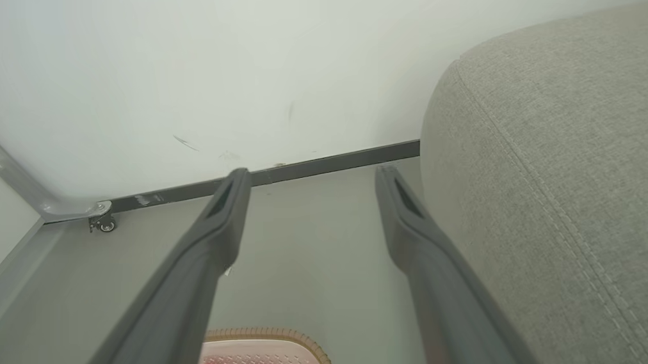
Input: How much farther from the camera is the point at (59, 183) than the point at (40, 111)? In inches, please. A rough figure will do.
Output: 6
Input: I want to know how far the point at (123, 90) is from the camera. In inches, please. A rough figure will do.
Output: 23
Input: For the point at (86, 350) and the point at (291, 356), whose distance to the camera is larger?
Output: point at (86, 350)
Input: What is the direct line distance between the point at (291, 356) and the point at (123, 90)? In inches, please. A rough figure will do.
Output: 22
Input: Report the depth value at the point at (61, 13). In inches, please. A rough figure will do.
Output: 19
